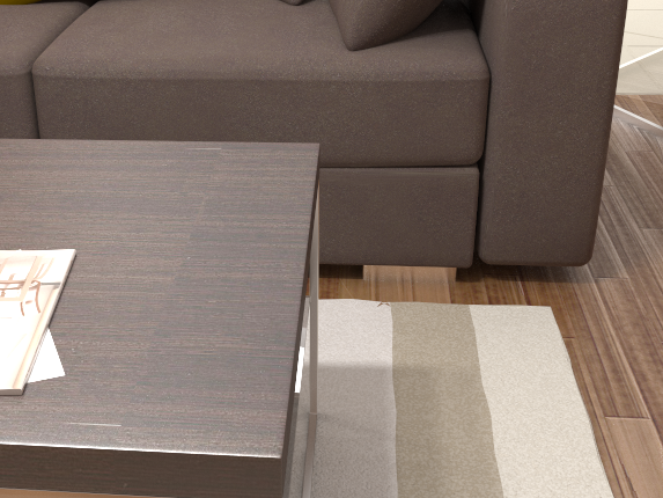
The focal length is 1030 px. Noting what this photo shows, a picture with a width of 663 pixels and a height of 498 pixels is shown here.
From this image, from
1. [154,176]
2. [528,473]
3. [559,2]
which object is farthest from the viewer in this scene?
[559,2]

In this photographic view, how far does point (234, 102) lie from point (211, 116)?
0.21 feet

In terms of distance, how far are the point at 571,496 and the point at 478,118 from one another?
862 mm

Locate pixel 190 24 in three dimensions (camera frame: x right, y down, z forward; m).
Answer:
(-0.34, -0.54, 2.43)

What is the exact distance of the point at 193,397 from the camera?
3.48 ft

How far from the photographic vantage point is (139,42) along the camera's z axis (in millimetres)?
2341

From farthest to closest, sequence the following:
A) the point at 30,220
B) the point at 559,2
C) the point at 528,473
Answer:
the point at 559,2, the point at 528,473, the point at 30,220

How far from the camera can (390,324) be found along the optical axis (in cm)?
230

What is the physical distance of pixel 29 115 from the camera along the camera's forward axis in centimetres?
232

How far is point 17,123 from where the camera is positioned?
2.31m

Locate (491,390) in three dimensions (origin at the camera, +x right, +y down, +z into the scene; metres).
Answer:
(0.31, 0.28, 2.07)

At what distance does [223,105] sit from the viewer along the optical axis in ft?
7.45

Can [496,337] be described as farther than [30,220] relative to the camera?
Yes

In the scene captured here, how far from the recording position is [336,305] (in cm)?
238

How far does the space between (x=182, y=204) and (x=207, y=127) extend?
82 centimetres

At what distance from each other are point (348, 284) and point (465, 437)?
64 cm

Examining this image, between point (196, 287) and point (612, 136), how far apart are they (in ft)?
7.95

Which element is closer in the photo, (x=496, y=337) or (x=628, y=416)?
(x=628, y=416)

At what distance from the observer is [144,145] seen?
5.68ft

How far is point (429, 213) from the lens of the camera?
2383 mm

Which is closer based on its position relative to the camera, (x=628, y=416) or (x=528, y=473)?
(x=528, y=473)

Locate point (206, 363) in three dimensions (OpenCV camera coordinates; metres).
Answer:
(-0.14, 0.13, 1.12)

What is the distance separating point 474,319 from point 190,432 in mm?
1403
